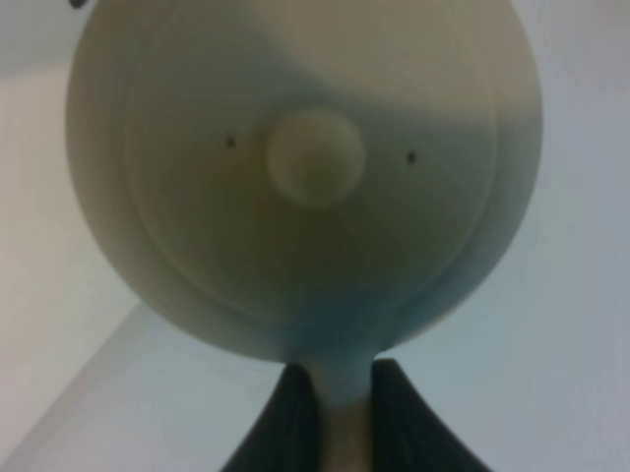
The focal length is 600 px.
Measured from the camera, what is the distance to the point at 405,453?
0.272 ft

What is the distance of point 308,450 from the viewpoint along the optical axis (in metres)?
0.092

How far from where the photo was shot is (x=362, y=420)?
0.113 m

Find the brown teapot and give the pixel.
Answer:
[305, 167]

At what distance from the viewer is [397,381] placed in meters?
0.105

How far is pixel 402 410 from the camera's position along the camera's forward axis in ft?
0.308
